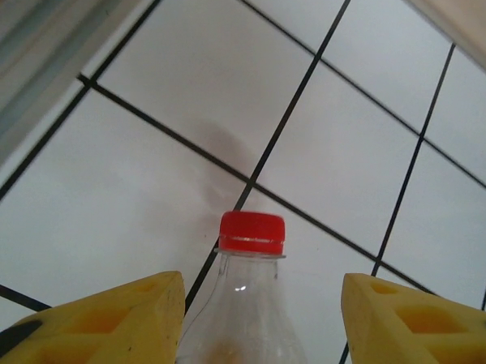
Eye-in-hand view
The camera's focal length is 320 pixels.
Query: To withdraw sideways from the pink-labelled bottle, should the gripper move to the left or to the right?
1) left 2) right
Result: 2) right
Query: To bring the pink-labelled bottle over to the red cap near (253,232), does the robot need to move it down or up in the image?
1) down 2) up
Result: 2) up
